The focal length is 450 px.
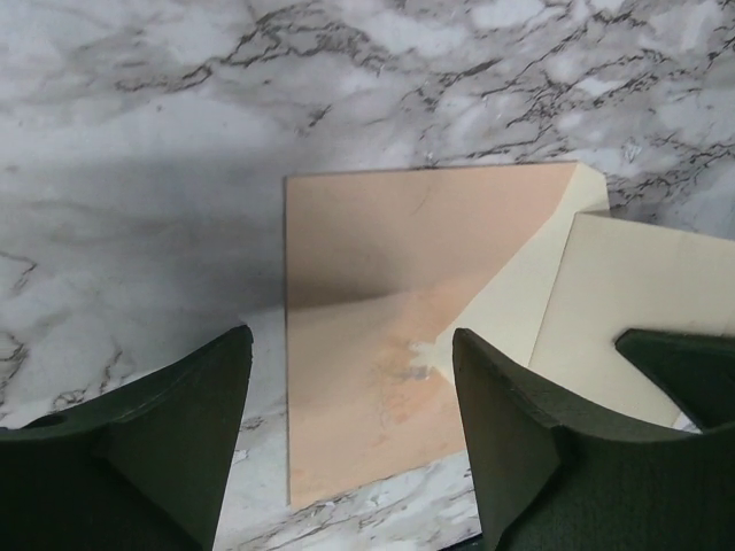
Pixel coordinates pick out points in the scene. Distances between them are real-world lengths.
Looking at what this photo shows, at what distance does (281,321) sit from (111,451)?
0.290ft

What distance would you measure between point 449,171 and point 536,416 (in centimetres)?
9.6

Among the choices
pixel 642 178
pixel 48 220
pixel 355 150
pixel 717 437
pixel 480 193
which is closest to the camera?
pixel 717 437

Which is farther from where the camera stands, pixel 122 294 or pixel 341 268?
pixel 341 268

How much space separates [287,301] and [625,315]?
14.9 cm

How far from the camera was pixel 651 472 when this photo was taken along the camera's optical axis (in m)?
0.047

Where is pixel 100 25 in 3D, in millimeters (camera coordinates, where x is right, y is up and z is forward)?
(-59, 55, 96)

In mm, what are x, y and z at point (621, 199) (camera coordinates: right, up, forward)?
(108, 35, 193)

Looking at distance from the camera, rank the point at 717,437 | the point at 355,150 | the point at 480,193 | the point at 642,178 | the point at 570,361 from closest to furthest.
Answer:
the point at 717,437 → the point at 355,150 → the point at 480,193 → the point at 642,178 → the point at 570,361

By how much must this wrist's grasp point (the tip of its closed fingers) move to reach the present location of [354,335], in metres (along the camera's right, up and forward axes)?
(0.000, -0.002, 0.023)

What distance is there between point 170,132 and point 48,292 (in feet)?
0.181

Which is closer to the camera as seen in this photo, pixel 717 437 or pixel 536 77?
pixel 717 437

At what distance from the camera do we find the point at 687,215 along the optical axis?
21.9cm

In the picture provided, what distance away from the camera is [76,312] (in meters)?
0.126

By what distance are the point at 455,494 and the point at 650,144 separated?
21.8 centimetres

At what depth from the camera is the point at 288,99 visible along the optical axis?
119mm

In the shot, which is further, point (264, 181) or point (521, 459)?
point (264, 181)

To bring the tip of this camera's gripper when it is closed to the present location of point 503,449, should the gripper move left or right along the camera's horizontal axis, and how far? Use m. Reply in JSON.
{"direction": "right", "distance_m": 0.034}

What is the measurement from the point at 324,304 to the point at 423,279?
0.039 meters

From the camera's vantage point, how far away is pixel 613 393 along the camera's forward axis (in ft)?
0.721

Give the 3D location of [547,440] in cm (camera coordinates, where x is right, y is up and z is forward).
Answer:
(2.7, -2.4, 6.9)

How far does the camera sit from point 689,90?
175 millimetres

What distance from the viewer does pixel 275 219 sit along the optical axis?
0.444 ft

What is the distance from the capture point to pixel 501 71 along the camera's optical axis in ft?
0.457

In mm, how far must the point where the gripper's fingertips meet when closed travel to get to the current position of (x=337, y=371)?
35

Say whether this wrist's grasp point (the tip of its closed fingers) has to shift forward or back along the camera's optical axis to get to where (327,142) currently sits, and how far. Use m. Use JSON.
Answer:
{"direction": "back", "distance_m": 0.020}

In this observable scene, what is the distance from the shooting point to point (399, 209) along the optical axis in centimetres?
15.1
